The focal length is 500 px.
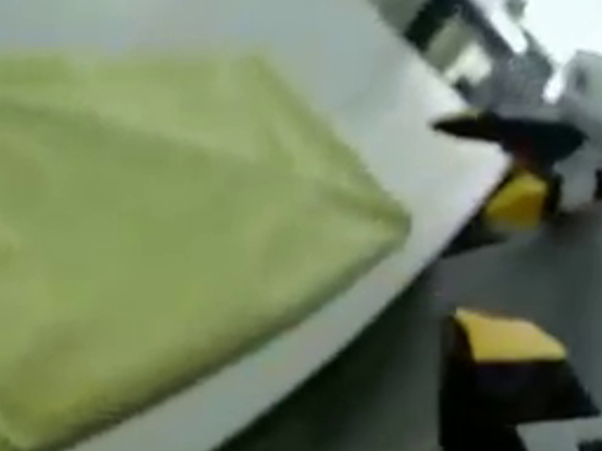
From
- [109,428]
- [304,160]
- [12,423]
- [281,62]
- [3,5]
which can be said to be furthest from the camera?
[281,62]

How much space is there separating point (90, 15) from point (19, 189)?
207mm

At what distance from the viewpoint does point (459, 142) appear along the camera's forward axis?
713mm

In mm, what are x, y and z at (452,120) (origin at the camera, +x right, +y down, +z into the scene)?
(138, -85, 428)

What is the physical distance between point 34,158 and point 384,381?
0.833 feet

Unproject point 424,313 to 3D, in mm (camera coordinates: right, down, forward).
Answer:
(101, 73, 392)

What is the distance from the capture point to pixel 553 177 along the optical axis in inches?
13.72

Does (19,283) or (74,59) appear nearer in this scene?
(19,283)

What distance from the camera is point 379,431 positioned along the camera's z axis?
0.949 feet

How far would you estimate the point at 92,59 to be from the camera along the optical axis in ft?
1.021

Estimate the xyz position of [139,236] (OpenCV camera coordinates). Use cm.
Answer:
(-8.3, 0.7, 25.4)

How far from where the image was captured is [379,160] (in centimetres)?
50.4

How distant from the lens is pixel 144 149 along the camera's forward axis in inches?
11.57

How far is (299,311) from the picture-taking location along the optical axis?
0.984 ft

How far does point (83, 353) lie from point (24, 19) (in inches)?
9.98

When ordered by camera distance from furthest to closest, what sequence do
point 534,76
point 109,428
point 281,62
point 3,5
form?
point 534,76 → point 281,62 → point 3,5 → point 109,428

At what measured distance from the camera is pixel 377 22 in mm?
872

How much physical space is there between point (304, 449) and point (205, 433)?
0.198 ft

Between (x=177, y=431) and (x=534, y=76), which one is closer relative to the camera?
(x=177, y=431)

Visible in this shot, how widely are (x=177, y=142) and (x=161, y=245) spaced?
8.8 cm

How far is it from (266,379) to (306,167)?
0.605 ft

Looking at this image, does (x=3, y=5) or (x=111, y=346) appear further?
(x=3, y=5)

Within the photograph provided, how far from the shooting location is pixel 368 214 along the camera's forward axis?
397 millimetres
